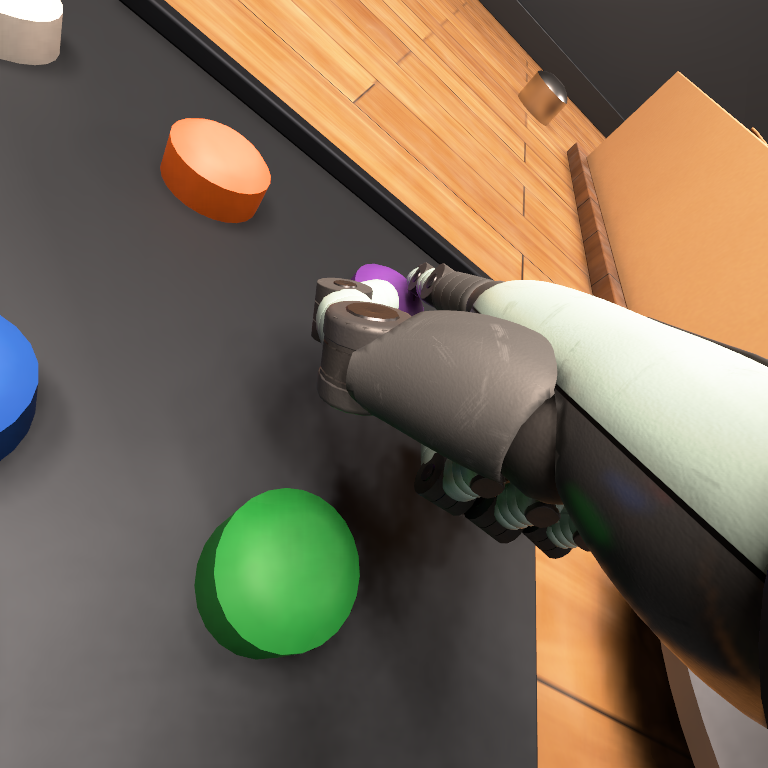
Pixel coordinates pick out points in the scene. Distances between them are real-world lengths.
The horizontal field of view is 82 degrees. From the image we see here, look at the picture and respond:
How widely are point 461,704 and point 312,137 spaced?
261 mm

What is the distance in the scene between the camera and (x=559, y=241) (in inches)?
23.22

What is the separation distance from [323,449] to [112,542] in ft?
0.222

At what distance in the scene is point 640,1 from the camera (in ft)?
4.379

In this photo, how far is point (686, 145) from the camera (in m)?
0.605

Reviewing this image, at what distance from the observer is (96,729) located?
0.090m

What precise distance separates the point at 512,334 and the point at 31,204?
0.152 metres

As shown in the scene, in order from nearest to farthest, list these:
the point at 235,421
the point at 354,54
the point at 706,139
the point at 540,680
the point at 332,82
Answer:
the point at 235,421 → the point at 540,680 → the point at 332,82 → the point at 354,54 → the point at 706,139

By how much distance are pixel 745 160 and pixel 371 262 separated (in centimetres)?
51.7

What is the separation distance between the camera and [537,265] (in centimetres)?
49.4

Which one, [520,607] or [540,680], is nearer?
[520,607]

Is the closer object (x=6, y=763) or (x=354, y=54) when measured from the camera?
(x=6, y=763)

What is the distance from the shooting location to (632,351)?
67 millimetres

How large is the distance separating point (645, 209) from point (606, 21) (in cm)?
123.9

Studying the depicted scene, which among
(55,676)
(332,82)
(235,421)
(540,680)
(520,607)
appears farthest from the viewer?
(332,82)

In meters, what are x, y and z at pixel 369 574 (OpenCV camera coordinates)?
(-0.005, 0.061, 0.142)

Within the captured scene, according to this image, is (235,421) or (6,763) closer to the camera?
(6,763)

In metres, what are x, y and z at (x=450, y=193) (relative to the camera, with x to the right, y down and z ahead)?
(0.068, -0.194, 0.450)

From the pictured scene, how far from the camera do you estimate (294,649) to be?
0.103 metres

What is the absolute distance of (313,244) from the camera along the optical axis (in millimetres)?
210

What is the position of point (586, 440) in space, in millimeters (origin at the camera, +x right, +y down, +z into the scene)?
(29, 8, 63)

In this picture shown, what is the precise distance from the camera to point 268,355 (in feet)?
0.532

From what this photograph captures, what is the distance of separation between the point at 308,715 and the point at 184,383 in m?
0.098
